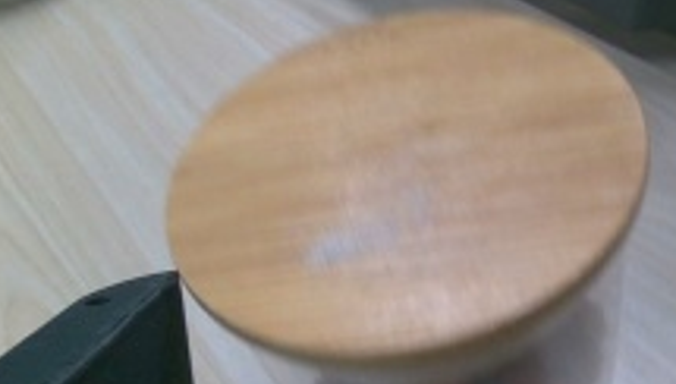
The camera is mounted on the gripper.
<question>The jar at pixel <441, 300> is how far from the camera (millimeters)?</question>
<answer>72 millimeters</answer>
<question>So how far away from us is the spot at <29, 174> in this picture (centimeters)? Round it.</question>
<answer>25 centimeters</answer>
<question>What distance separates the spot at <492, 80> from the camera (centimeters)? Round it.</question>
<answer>10 centimeters</answer>
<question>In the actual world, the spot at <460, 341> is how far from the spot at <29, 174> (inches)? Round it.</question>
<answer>9 inches</answer>
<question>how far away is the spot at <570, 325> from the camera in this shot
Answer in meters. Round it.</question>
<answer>0.08 meters</answer>
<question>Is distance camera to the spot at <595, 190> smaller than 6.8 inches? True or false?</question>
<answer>true</answer>
